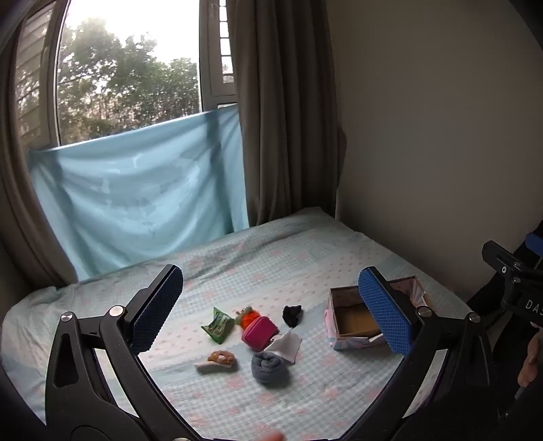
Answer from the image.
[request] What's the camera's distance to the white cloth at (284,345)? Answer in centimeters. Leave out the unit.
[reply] 50.5
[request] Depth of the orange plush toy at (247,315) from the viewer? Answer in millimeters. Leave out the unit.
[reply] 578
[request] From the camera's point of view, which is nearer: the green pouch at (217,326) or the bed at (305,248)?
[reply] green pouch
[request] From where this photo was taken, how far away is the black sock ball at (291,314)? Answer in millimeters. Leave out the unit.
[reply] 605
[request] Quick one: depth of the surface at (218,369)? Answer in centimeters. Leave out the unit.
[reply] 45.2
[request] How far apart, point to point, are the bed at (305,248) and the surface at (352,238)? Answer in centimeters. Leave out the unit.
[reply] 24.7
